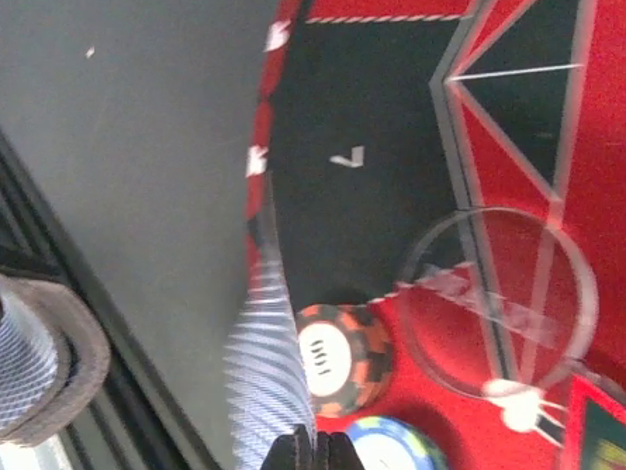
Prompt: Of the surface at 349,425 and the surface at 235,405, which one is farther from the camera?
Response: The surface at 235,405.

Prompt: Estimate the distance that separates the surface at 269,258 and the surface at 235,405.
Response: 7.0 cm.

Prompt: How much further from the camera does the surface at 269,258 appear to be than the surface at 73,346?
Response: 8.6 cm.

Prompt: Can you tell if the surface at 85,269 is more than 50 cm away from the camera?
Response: No.

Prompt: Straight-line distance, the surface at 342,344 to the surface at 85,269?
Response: 22.9 cm.

